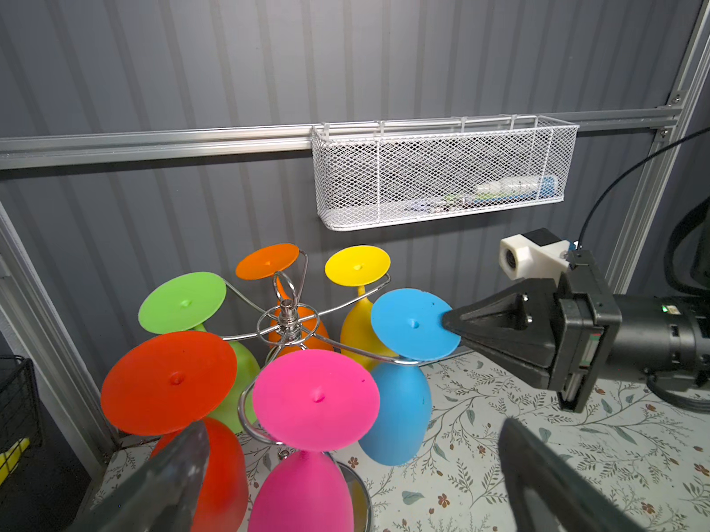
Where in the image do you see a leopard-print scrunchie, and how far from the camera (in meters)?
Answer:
not in view
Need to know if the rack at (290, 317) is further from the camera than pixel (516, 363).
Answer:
yes
